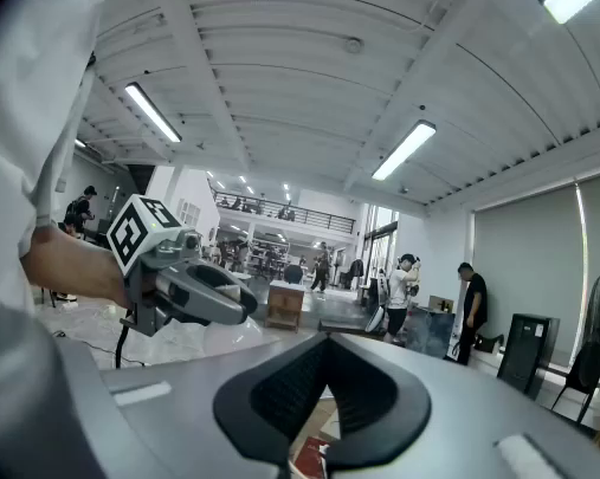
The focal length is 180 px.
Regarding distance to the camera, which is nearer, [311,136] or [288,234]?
[311,136]

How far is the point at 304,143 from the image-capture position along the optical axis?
2.52 m

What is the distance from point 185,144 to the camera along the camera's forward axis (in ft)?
10.39

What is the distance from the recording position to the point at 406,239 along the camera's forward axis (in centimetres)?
367.6

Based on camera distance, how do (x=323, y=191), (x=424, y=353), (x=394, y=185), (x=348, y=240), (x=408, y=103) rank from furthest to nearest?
1. (x=348, y=240)
2. (x=323, y=191)
3. (x=394, y=185)
4. (x=424, y=353)
5. (x=408, y=103)

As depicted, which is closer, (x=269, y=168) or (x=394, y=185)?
(x=394, y=185)

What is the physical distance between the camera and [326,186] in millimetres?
3263

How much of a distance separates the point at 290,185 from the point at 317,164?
66.4 cm

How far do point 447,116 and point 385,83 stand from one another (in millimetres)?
716

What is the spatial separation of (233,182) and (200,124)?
193.4cm

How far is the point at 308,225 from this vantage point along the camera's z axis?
4177 mm

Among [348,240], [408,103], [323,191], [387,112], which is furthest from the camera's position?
[348,240]

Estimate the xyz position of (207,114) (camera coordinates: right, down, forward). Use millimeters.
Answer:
(-1393, -1804, 2235)

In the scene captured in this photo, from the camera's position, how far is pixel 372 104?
1.52m

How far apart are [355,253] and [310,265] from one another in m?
1.11

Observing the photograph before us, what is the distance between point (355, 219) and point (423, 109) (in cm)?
298.5

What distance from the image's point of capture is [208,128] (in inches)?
101.23

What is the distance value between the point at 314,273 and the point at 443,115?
3.70 meters

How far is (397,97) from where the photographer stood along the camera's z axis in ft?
4.09

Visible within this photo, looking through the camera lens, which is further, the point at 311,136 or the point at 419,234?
the point at 419,234

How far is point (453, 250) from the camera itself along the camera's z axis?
2260 millimetres

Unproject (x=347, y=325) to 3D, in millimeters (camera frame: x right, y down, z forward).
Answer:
(771, 1472, 2760)

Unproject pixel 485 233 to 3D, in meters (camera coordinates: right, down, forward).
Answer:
(2.707, -0.118, 1.796)
